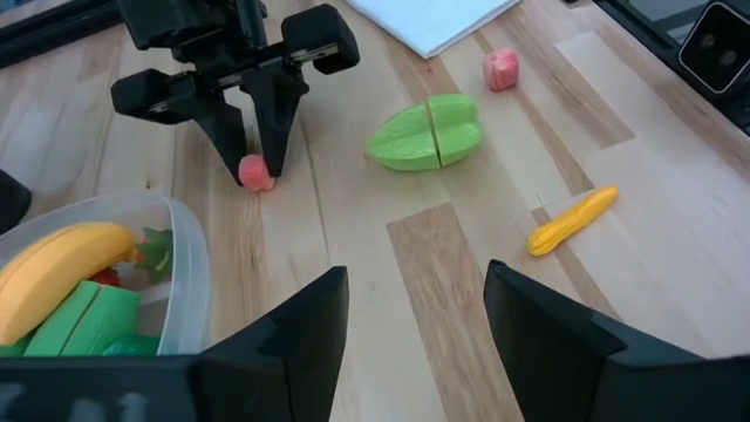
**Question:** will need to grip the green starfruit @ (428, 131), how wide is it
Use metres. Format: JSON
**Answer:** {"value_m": 0.044}

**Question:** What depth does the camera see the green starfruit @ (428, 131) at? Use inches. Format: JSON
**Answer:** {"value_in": 9.6}

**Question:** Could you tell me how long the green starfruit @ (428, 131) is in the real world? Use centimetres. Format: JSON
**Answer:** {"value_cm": 7.3}

